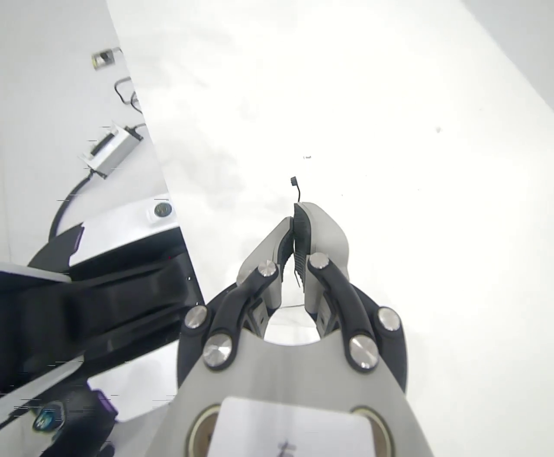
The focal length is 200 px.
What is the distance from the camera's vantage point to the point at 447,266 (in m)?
0.259

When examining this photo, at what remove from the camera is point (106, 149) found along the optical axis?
0.961m

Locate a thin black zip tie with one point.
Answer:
[295,187]

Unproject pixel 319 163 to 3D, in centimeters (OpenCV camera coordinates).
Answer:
(3.9, -7.6, 29.3)

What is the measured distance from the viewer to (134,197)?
0.978 m

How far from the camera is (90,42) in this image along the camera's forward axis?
1201mm

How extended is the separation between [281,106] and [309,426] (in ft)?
1.151

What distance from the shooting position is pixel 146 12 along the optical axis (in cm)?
35.2

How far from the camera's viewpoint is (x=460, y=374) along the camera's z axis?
0.769ft

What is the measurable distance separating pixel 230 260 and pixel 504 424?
0.385m

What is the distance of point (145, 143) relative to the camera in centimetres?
103.9

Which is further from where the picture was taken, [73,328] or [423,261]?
[73,328]

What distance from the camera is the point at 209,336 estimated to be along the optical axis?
0.203 feet

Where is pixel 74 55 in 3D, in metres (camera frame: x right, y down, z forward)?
(-1.363, -0.986, 1.186)

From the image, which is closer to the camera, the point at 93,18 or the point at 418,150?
the point at 418,150

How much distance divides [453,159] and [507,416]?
0.329m

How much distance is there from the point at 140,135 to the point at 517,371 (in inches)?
59.40

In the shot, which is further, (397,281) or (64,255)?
(64,255)
